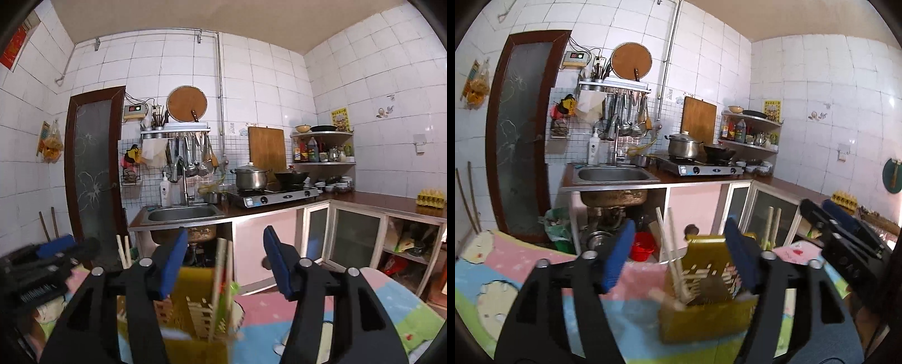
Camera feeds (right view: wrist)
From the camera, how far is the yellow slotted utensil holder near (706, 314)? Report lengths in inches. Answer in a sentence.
In this image, the depth of the yellow slotted utensil holder near (706, 314) is roughly 5.7 in.
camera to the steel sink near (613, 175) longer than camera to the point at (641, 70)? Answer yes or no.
no
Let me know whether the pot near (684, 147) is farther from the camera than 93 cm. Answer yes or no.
yes
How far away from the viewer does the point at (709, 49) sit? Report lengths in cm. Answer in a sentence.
The z-distance from the camera to the point at (709, 49) is 154.9 cm.
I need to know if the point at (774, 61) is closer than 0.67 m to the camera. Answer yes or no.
no
